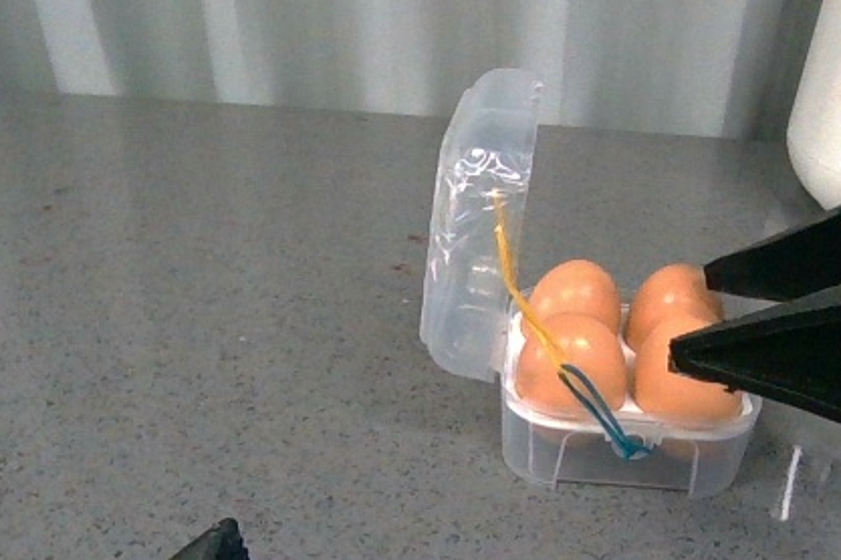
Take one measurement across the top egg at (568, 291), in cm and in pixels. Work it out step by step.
Actual size ~ 3.6 cm
Edges: (535, 287), (620, 299)
Size in the image = sqrt((620 - 535)**2 + (299 - 287)**2) = 86 px
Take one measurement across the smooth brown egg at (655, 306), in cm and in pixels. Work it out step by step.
Actual size ~ 3.2 cm
Edges: (629, 317), (704, 288)
Size in the image = sqrt((704 - 629)**2 + (317 - 288)**2) = 80 px
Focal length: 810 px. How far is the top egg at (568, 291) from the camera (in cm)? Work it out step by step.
Depth = focal length * actual size / size in the image = 810 * 3.6 / 86 = 33.9 cm
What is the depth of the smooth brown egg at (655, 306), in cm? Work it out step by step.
Depth = focal length * actual size / size in the image = 810 * 3.2 / 80 = 32.4 cm
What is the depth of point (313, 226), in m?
0.519
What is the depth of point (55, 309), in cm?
41.3
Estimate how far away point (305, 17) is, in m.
0.716
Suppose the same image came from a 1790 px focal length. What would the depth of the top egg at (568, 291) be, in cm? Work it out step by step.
Depth = focal length * actual size / size in the image = 1790 * 3.6 / 86 = 74.9 cm
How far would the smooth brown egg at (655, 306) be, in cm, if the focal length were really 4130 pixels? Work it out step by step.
Depth = focal length * actual size / size in the image = 4130 * 3.2 / 80 = 165.2 cm
